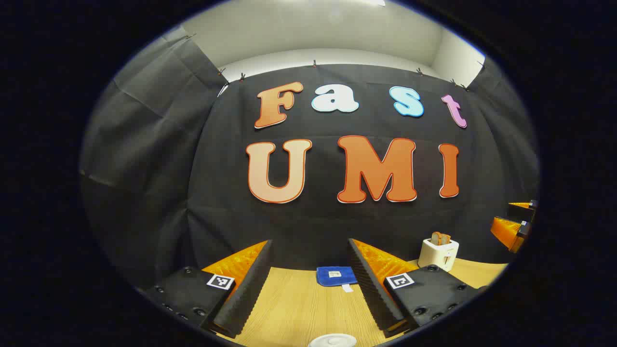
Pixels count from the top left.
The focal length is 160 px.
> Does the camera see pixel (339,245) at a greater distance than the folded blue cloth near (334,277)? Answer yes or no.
Yes
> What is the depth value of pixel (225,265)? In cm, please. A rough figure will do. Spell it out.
Eight centimetres
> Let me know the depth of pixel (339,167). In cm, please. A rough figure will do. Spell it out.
Sixty-five centimetres
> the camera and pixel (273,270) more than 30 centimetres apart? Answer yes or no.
Yes
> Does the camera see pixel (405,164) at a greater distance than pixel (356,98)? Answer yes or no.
No
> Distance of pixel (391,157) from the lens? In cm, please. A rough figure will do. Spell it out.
Sixty-one centimetres
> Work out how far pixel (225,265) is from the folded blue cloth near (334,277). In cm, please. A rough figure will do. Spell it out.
Sixty-three centimetres
